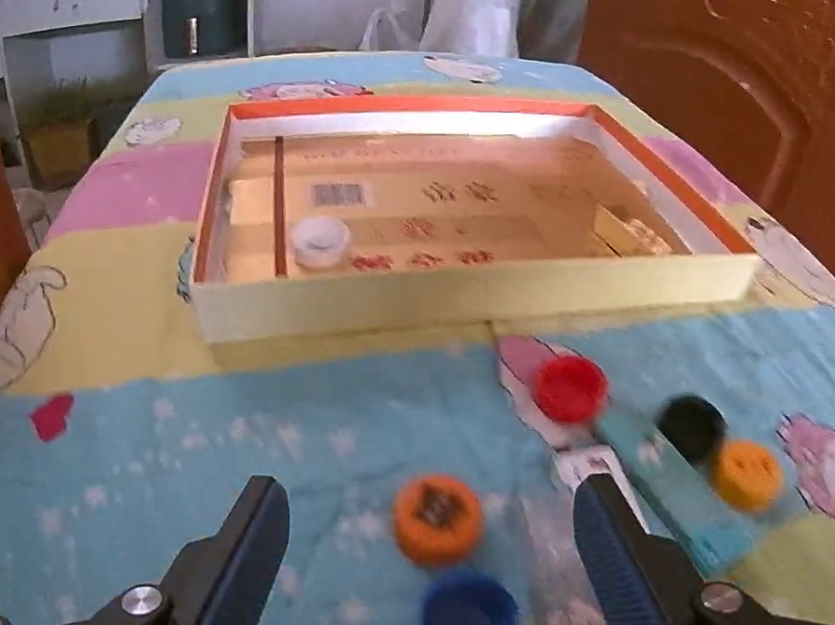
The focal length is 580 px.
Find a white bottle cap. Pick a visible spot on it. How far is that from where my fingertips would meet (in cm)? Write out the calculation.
Where the fingertips would meet: at (433, 485), depth ≈ 13.1 cm
White bottle cap: at (322, 243), depth ≈ 28.6 cm
Forward = object depth - fingertip depth = 28.6 - 13.1 = 15.5 cm
Right of the fingertips ≈ -5.6 cm
Down from the fingertips ≈ -8.2 cm
Straight-line distance = sqrt(forward^2 + right^2 + down^2) = sqrt(15.5^2 + (-5.6)^2 + (-8.2)^2) = 18.4 cm
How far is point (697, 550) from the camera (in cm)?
17.9
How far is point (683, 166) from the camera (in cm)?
46.2
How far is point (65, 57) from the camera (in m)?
1.524
